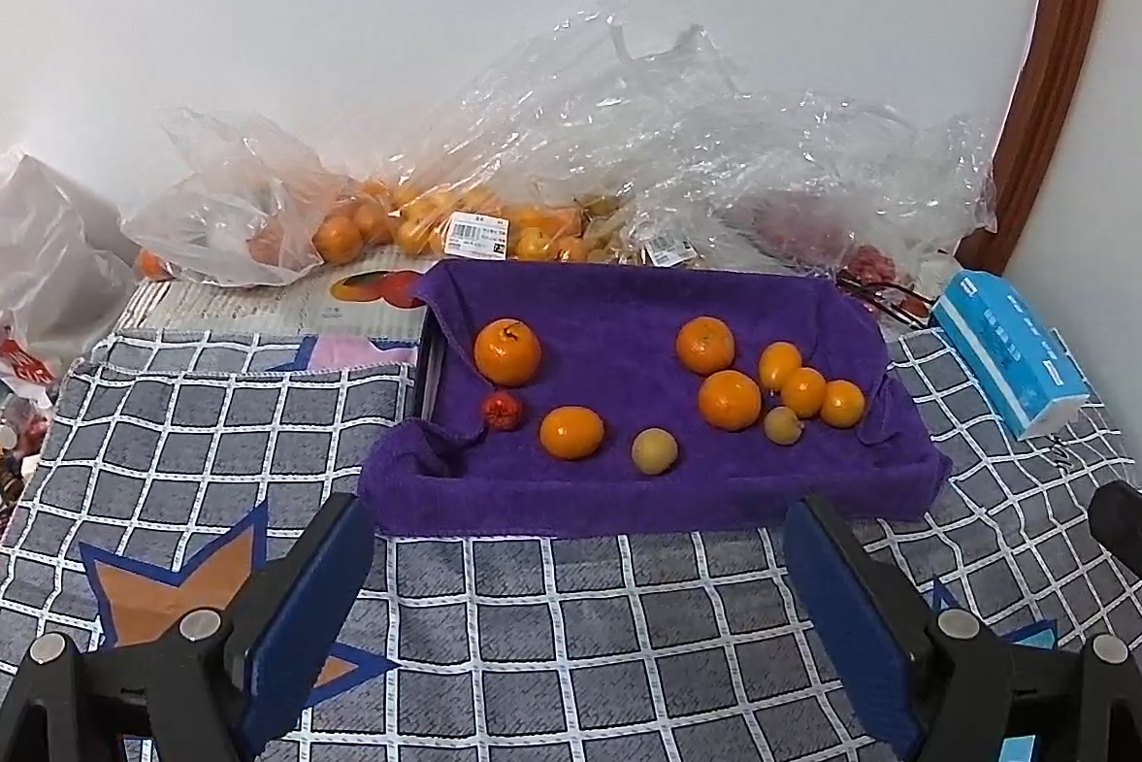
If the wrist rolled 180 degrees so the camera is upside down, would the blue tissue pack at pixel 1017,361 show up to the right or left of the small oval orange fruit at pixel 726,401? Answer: Left.
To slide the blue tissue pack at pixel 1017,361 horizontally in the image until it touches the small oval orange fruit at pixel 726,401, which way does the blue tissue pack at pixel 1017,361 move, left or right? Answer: Left.
